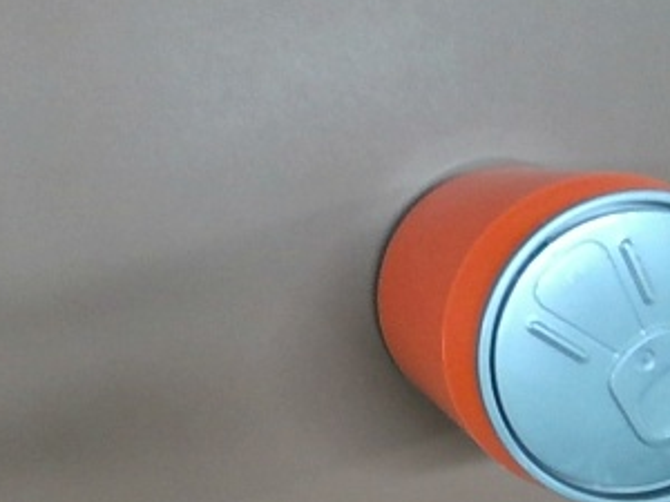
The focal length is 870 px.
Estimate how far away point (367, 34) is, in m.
0.614
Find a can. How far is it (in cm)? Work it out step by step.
Location: (597, 322)
Endpoints: (517, 471), (656, 178)
Apparent span = √((656 - 517)² + (471 - 178)²) = 324 px
Real span ≈ 16.3 cm
Depth = focal length × real span / apparent span = 870 × 16.3 / 324 = 43.8 cm
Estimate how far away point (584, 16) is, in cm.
61.7
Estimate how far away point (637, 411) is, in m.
0.440
